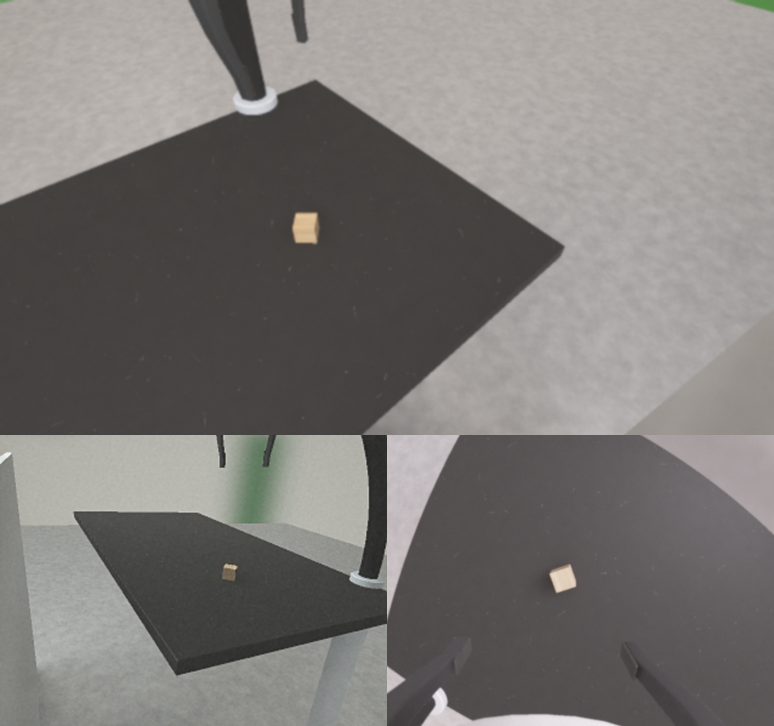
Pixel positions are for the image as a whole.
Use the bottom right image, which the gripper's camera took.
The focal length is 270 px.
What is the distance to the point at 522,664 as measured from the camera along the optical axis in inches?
19.25

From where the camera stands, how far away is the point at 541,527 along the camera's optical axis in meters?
0.438

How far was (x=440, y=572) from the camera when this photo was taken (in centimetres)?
45.1

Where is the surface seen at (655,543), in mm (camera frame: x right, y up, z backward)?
(128, 63, -445)

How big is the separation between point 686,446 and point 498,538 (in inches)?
28.41

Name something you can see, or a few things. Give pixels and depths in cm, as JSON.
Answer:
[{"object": "block", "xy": [563, 578], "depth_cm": 42.3}]

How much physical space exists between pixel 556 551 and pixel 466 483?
19.8 cm

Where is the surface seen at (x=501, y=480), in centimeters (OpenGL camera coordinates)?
(-12.9, 17.0, -42.0)

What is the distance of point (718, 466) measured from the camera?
78.4 cm

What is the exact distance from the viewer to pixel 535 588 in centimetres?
45.9

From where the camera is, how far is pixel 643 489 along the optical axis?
1.400 feet

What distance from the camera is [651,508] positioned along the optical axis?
17.06 inches

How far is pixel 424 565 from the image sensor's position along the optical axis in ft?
1.468
